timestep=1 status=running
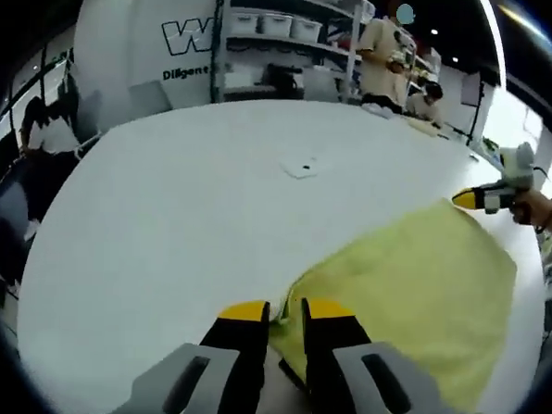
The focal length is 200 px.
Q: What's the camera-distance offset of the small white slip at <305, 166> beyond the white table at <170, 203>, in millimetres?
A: 85
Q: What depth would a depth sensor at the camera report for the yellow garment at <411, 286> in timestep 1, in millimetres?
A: 134
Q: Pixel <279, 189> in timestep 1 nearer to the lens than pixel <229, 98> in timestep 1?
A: yes
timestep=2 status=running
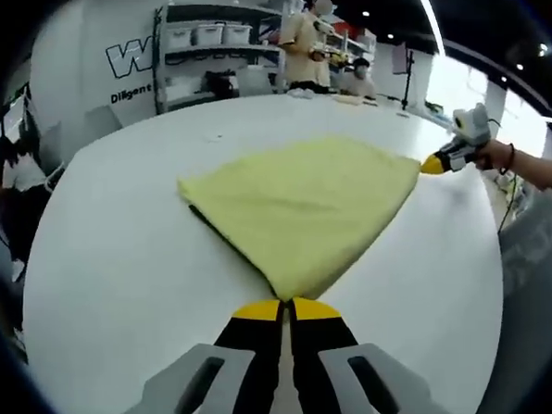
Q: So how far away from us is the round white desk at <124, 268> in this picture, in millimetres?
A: 143
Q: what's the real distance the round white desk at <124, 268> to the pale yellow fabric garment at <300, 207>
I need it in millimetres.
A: 194
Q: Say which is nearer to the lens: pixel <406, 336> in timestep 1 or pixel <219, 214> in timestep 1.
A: pixel <406, 336> in timestep 1
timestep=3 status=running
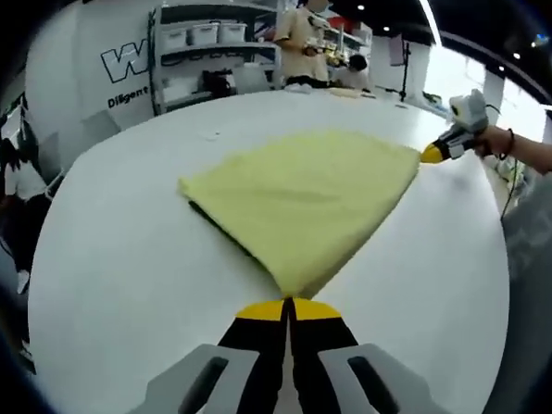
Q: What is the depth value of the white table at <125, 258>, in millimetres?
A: 153
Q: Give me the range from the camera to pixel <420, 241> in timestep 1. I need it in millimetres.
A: 176
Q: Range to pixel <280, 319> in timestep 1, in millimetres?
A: 113
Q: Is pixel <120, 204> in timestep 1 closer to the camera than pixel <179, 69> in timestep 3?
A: yes
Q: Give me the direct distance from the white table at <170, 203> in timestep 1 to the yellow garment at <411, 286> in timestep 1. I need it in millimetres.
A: 265
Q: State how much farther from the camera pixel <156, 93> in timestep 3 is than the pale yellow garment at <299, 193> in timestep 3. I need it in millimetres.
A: 1433
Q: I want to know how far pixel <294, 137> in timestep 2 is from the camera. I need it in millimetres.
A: 406
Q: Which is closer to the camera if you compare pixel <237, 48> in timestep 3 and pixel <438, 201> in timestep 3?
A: pixel <438, 201> in timestep 3
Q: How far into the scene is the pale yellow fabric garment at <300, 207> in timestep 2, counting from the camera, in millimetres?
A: 203
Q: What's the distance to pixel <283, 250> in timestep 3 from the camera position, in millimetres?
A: 153
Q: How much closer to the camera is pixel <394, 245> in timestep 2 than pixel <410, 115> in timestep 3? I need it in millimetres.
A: 615
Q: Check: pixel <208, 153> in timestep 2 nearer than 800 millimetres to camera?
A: yes
